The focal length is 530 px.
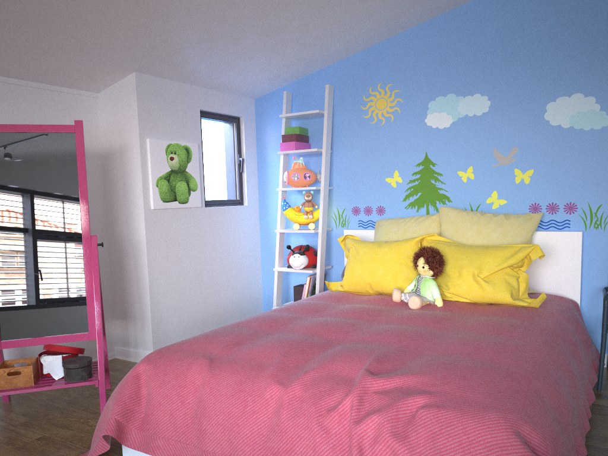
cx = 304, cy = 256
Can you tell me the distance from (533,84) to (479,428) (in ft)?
8.03

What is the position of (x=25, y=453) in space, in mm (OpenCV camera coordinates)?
(-1192, 844, 2252)

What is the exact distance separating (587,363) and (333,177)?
211 cm

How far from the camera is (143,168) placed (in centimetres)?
329

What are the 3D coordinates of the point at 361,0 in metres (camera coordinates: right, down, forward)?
(0.33, -1.44, 2.96)

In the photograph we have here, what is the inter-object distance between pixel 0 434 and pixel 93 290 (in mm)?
781

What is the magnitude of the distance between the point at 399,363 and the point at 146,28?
6.95 feet

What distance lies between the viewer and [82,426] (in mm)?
2509

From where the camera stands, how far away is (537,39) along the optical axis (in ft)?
10.2

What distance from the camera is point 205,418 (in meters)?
1.87

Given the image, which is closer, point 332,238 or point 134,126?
point 134,126

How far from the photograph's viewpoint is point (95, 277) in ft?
8.92

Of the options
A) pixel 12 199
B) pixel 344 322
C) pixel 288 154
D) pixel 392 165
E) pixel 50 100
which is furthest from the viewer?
pixel 288 154

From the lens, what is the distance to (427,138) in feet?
11.6

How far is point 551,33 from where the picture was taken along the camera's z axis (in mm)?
3077

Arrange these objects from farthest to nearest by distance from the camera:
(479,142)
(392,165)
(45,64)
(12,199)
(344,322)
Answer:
(392,165), (479,142), (45,64), (12,199), (344,322)

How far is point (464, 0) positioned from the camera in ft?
10.7

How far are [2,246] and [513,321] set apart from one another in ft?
8.19

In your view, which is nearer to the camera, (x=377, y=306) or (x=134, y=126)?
(x=377, y=306)

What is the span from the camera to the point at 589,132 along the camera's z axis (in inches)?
119

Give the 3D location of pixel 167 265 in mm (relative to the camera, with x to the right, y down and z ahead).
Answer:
(-904, 54, 3486)

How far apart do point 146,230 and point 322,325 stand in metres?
1.51

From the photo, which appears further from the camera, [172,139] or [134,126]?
[172,139]
